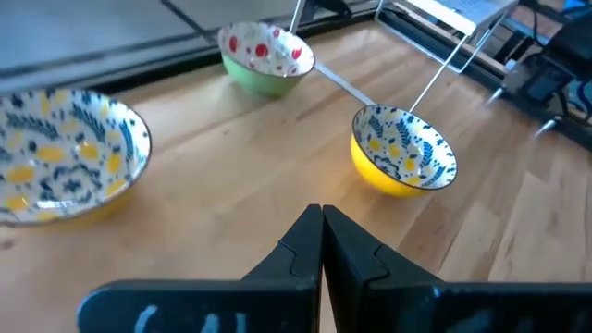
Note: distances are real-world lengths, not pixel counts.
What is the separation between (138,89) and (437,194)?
36.6 centimetres

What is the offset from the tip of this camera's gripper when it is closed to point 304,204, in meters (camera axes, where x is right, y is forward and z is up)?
(-0.004, 0.186, -0.016)

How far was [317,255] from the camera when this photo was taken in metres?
0.068

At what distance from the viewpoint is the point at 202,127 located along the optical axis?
1.056 ft

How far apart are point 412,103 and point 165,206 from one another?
15.88 inches

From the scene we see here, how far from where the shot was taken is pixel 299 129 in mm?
365

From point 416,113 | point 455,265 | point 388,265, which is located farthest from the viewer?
point 416,113

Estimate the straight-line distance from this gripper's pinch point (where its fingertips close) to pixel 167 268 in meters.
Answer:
0.164

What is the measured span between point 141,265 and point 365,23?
64.6cm

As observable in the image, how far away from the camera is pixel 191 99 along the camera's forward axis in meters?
0.344

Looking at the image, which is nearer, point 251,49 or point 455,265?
point 455,265

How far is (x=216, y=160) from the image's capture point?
0.299 m

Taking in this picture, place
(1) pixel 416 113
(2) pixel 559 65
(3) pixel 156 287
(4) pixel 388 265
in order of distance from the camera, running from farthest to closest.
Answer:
(2) pixel 559 65 > (1) pixel 416 113 > (4) pixel 388 265 > (3) pixel 156 287

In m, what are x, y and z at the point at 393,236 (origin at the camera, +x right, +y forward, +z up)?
(0.096, 0.300, -0.067)

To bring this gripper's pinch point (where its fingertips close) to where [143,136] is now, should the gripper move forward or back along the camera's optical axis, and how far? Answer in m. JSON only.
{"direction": "forward", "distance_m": 0.117}

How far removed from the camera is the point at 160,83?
0.347 meters

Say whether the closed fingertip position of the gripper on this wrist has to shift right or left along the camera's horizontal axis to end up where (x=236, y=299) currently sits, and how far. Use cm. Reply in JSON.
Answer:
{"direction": "left", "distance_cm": 1.7}

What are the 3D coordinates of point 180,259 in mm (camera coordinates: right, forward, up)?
(-89, 228, -69)

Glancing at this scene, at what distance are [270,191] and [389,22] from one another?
23.00 inches

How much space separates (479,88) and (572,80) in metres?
0.143

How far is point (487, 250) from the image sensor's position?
0.325 metres

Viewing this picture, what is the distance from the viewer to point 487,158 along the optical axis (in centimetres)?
44.4

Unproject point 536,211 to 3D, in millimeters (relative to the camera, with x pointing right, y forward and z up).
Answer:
(316, 394, -56)

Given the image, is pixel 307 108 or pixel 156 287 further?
pixel 307 108

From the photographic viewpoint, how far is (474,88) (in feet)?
1.961

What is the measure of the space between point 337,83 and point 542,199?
0.335 meters

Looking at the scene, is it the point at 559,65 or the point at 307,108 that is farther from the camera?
the point at 559,65
